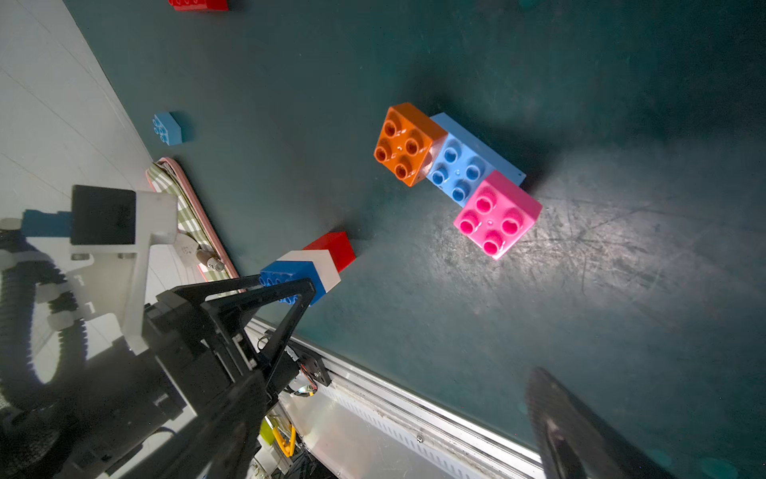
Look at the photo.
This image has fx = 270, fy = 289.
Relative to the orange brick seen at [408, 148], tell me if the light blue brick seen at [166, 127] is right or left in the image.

left

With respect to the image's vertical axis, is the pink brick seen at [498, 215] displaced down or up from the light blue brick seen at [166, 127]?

down

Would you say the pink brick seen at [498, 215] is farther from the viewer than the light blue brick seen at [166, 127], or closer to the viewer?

closer

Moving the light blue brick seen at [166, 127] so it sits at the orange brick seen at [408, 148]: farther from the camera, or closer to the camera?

closer

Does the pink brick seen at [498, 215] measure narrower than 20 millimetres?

no

